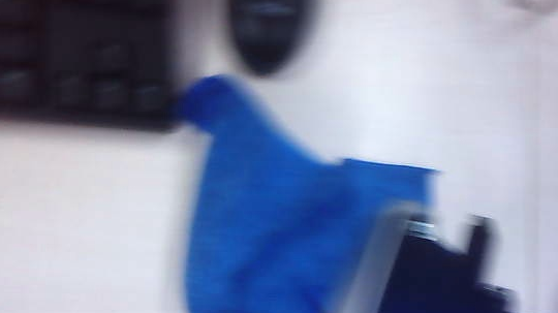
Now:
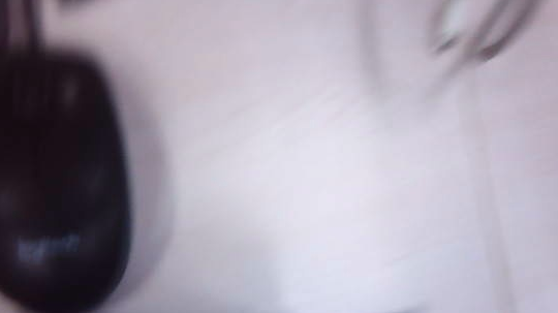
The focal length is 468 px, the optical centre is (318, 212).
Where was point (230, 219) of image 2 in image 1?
[344, 62]
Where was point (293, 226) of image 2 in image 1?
[381, 82]
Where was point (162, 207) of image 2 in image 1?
[306, 37]
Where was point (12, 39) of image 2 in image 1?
out of view
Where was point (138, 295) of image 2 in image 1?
[279, 85]
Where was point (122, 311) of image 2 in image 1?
[267, 90]
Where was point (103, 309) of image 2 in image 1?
[258, 84]
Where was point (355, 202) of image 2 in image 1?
[423, 83]
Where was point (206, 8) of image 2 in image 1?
out of view
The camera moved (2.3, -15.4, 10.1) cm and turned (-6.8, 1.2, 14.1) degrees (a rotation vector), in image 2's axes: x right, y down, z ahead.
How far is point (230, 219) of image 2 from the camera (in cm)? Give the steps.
In image 1: (344, 62)
Lens distortion: small
With the camera's turn undone = (344, 62) rotated by (6.8, -1.2, -14.1) degrees = (289, -2)
Disparity in y = -2 − 219 = -221 px
Pixels from centre = -2 − 212 = -214 px
Depth = (focal length × move down − pixels from centre × move ahead) ÷ disparity = (468 × (-15.4) − (-214) × 10.1) ÷ (-221) = (-7207.2 − (-2161.4)) ÷ (-221) = -5045.8 ÷ (-221) = 22.8 cm
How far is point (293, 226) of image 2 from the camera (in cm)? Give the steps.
In image 1: (381, 82)
Lens distortion: small
With the camera's turn undone = (381, 82) rotated by (6.8, -1.2, -14.1) degrees = (332, 10)
Disparity in y = 10 − 226 = -216 px
Pixels from centre = 10 − 212 = -202 px
Depth = (focal length × move down − pixels from centre × move ahead) ÷ disparity = (468 × (-15.4) − (-202) × 10.1) ÷ (-216) = (-7207.2 − (-2040.2)) ÷ (-216) = -5167 ÷ (-216) = 23.9 cm
